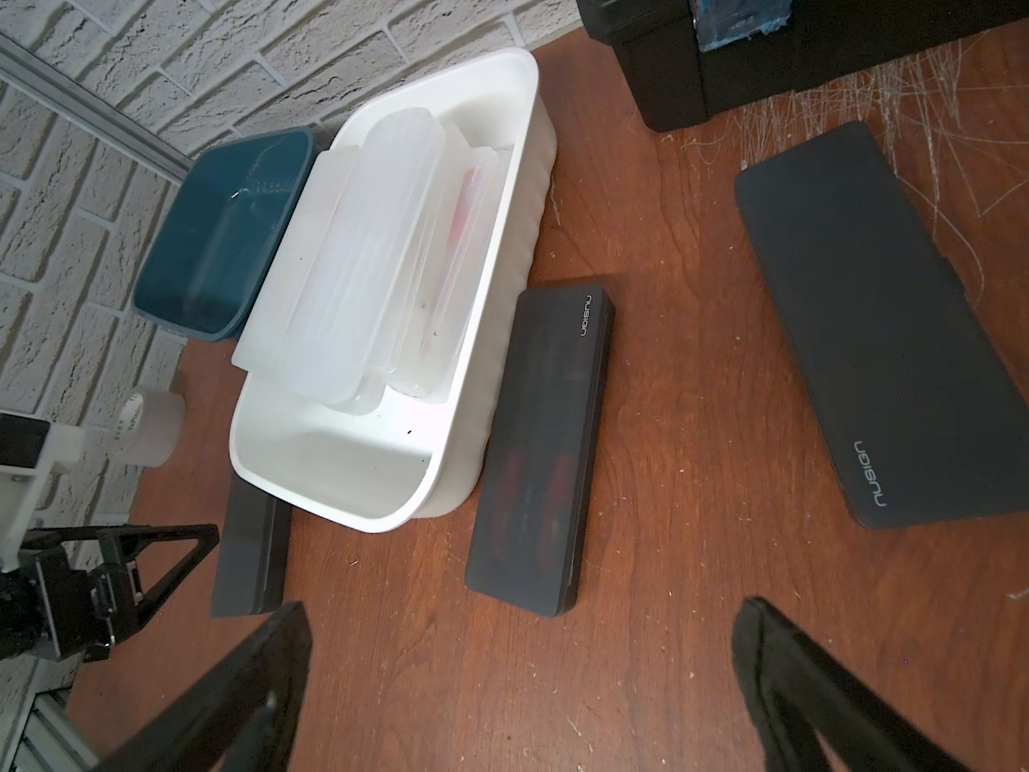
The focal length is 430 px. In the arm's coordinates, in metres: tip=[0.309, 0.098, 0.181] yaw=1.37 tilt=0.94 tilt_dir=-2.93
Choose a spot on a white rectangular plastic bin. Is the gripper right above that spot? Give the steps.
White rectangular plastic bin: at (373, 470)
Where the gripper would land: (676, 586)
Error right in the picture ≈ -0.239 m
Error up in the picture ≈ 0.076 m
Picture right, in the arm's axes = (cos(yaw), sin(yaw)) = (cos(1.37), sin(1.37)) = (0.199, 0.980)
Picture up, in the arm's axes = (-sin(yaw), cos(yaw)) = (-0.980, 0.199)
Move = error right × picture right + error up × picture up = -0.239 × (0.199, 0.980) + 0.076 × (-0.980, 0.199) = (-0.122, -0.219) m
Target = tip + move = (0.309, 0.098) + (-0.122, -0.219) = (0.187, -0.121) m
Length of the move = √((-0.122)² + (-0.219)²) = 0.251 m
Lined up (within 0.02 m)? 0.251 ≥ 0.02, so no
